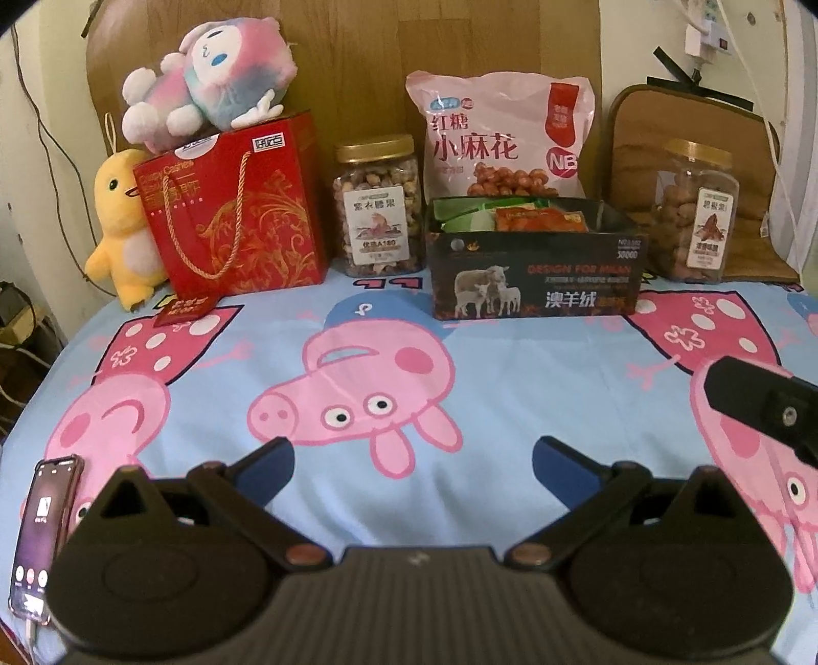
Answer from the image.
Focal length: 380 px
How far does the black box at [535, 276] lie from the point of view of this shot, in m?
0.31 meters from the camera.
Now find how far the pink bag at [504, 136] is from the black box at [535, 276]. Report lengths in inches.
Roughly 7 inches.
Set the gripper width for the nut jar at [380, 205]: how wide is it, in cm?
The nut jar at [380, 205]: about 9 centimeters.
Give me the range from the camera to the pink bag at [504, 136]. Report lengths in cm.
Estimated at 37 centimeters.
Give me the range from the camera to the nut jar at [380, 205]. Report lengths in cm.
It's about 37 centimeters away.
